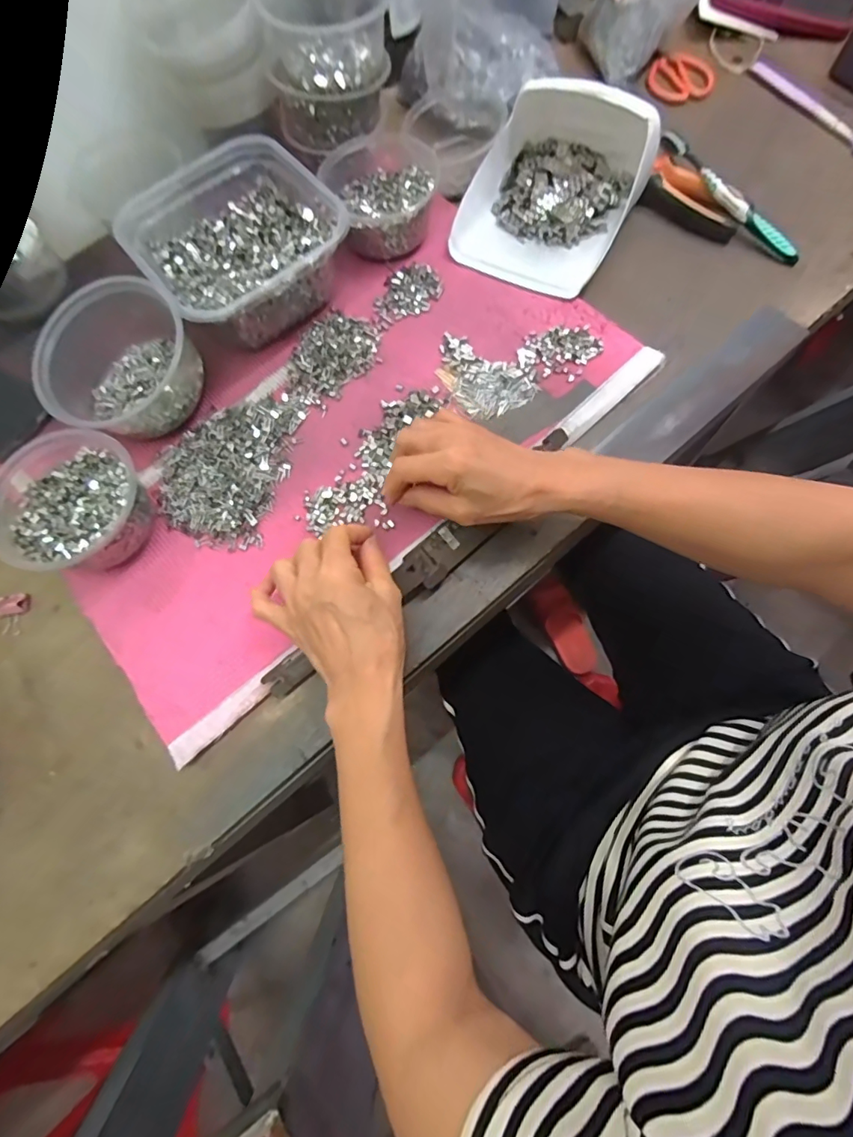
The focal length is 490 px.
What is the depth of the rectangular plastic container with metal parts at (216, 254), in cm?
46.4
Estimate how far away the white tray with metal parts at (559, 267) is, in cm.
47.0
